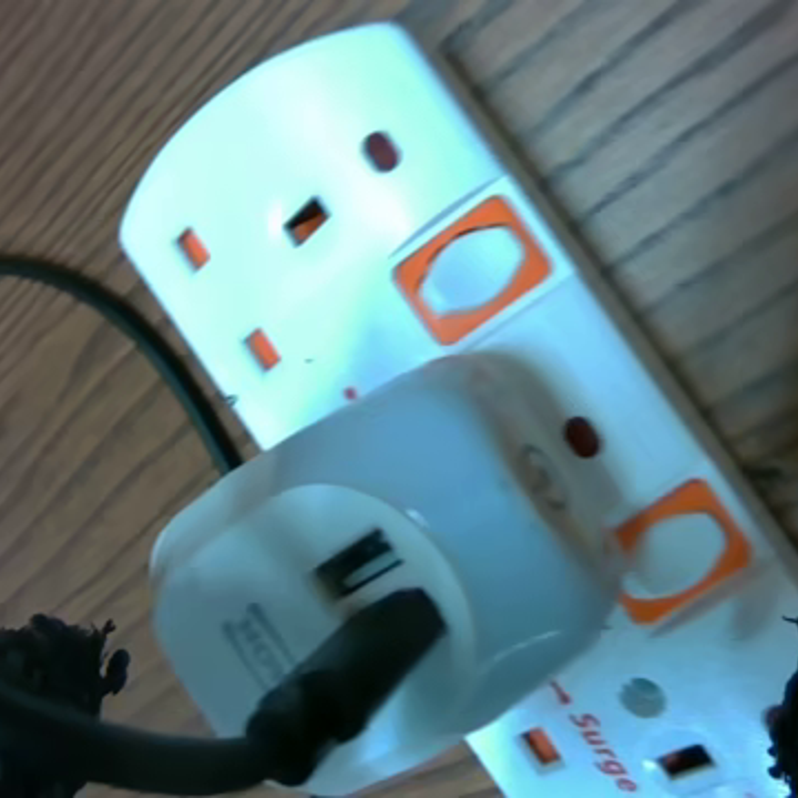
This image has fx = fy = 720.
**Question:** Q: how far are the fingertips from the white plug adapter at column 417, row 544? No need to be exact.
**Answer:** Approx. 20 millimetres.

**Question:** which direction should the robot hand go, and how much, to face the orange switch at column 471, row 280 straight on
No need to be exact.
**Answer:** Right by 3 millimetres, up by 41 millimetres.

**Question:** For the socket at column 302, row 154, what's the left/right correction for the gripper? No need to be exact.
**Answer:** Left by 25 millimetres.

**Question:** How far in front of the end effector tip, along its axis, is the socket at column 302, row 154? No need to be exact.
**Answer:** Approx. 50 millimetres.

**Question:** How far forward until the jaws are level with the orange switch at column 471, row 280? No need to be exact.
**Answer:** Approx. 38 millimetres.

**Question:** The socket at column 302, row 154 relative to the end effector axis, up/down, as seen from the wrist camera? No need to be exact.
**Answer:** Up by 58 millimetres.

